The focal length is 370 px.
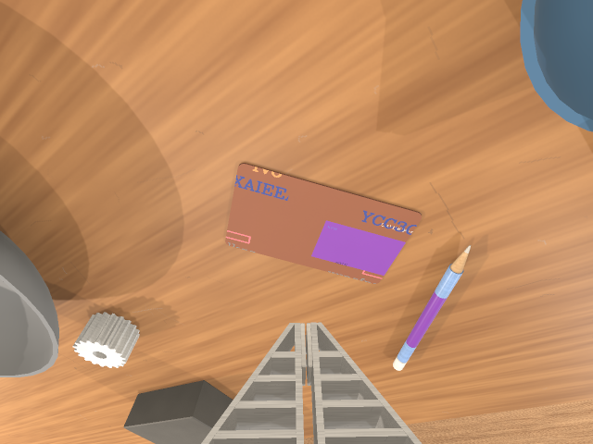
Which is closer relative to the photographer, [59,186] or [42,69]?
[42,69]

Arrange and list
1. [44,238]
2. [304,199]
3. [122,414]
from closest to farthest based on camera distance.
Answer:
[304,199] → [44,238] → [122,414]

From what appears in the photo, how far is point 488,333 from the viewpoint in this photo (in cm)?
22.0

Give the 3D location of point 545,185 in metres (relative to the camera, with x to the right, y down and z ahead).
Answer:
(0.101, -0.015, 0.151)

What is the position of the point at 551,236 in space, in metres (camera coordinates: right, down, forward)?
(0.115, 0.006, 0.167)

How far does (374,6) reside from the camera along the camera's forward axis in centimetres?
11.6

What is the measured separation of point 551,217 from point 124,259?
0.220m

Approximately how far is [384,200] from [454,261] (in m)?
0.050

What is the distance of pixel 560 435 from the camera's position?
182.3 centimetres

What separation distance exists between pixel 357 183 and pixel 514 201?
67 millimetres

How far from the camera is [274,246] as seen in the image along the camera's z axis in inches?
7.59

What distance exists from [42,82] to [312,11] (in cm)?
11.1

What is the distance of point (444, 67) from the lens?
12.6 centimetres

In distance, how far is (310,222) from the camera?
7.03 inches

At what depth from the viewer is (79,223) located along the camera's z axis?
7.91 inches

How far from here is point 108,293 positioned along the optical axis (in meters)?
0.243
